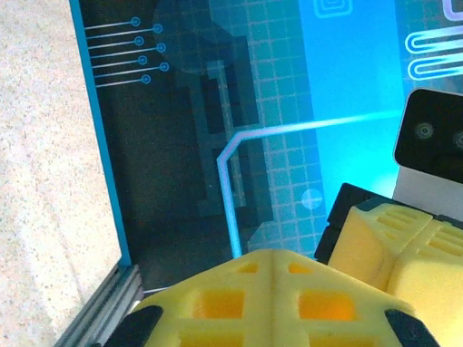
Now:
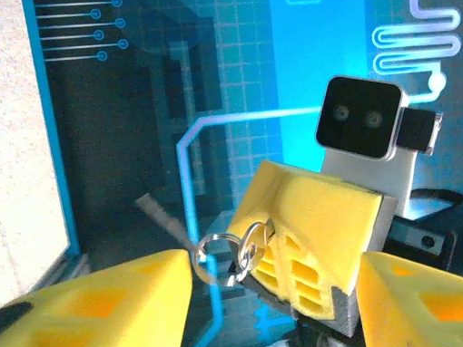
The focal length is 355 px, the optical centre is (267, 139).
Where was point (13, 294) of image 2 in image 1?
[75, 302]
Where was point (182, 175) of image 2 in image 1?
[222, 188]
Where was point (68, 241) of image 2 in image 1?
[121, 252]
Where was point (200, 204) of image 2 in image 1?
[241, 215]
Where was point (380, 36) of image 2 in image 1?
[414, 42]
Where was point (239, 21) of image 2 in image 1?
[271, 37]
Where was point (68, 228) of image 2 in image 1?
[120, 241]
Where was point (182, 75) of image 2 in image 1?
[220, 93]
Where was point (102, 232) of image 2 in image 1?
[150, 244]
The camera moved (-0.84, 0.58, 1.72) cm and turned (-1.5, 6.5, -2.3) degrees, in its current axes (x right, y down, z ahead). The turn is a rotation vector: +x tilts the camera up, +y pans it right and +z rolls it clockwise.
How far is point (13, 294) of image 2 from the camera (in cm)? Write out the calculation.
Match in image 1: (75, 302)
Lens distortion: small
Without the rotation = (75, 302) rotated by (1.5, -6.5, 2.3) degrees = (15, 293)
Disparity in x = 15 - 13 = 2 px, too small to triangulate
Depth: about 42.8 cm
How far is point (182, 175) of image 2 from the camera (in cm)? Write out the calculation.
Match in image 1: (222, 188)
Lens distortion: small
Without the rotation = (222, 188) rotated by (1.5, -6.5, 2.3) degrees = (179, 177)
Disparity in x = 179 - 182 = -3 px, too small to triangulate
Depth: about 68.8 cm
